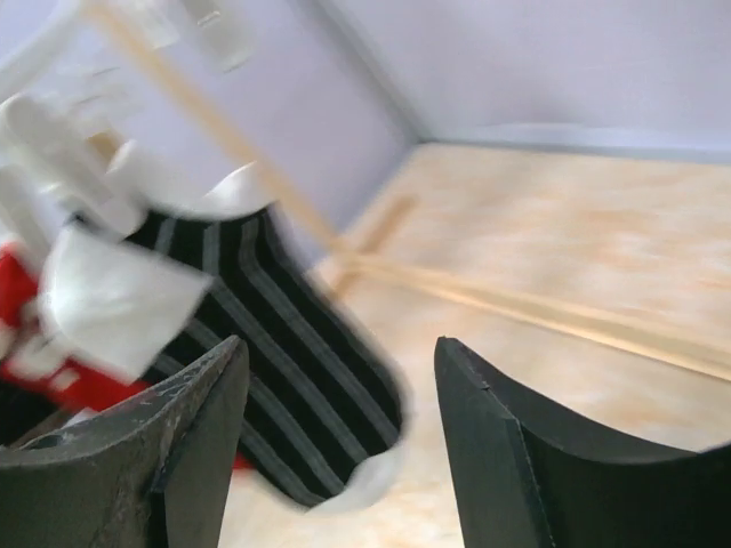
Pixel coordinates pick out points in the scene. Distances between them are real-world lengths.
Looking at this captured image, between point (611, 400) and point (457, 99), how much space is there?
0.481 metres

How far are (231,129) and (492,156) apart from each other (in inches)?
16.04

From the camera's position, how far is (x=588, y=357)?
1.347 ft

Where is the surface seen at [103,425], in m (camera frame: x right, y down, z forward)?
(-0.044, 0.025, 0.081)

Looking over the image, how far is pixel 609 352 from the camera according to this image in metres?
0.402

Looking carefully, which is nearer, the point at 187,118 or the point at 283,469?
the point at 283,469

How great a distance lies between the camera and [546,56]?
1.774 ft

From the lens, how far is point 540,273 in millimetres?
498

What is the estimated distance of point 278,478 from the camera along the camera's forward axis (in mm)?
237

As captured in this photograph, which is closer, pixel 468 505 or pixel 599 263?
pixel 468 505

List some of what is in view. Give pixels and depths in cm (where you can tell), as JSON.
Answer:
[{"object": "red sock", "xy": [17, 331]}, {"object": "black sock", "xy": [296, 331], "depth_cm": 22.7}]

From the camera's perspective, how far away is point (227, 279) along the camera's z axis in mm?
216

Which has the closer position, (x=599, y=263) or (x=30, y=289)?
(x=30, y=289)

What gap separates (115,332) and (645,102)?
52.5 centimetres

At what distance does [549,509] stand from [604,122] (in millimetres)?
583

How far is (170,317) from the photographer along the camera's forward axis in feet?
0.710

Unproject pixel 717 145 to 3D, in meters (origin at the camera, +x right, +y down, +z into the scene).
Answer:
(0.338, -0.123, 0.475)

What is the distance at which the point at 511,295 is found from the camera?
1.632 feet
